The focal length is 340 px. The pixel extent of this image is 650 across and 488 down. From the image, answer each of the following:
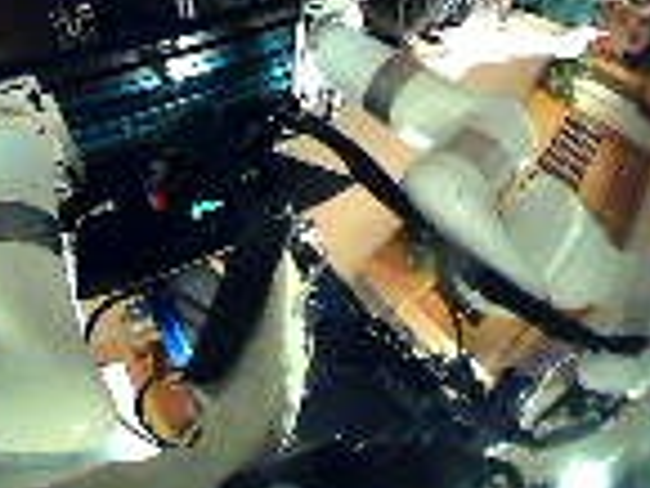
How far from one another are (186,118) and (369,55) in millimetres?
257

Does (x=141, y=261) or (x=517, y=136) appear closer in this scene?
(x=517, y=136)

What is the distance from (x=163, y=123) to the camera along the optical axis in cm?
39.6

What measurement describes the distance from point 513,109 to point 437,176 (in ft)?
0.41

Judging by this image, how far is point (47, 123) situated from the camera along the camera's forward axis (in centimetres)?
28.7

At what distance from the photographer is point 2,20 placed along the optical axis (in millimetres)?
520

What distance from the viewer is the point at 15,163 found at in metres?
0.25

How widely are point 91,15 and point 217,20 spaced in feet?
0.50

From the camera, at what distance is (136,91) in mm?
333

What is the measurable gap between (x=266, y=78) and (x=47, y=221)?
335 mm

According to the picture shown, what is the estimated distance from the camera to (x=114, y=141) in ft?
1.23

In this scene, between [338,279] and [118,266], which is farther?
[338,279]

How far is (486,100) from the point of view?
1.160 feet

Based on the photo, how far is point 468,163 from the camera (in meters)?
0.32

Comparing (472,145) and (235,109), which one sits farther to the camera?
(235,109)

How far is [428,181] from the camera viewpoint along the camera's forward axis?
32.8 cm

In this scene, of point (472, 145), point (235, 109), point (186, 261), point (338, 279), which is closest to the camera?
point (472, 145)

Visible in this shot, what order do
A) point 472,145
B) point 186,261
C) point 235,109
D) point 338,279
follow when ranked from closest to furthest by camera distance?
point 472,145 < point 186,261 < point 235,109 < point 338,279

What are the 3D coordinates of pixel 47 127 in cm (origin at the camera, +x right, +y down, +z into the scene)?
(-29.4, -8.4, 29.0)

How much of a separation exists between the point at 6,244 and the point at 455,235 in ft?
1.18

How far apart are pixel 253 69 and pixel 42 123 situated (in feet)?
0.91

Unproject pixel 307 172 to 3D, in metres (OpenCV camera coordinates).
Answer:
(-0.026, -0.107, 0.538)

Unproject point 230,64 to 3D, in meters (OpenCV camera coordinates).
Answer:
(-0.116, -0.215, 0.383)
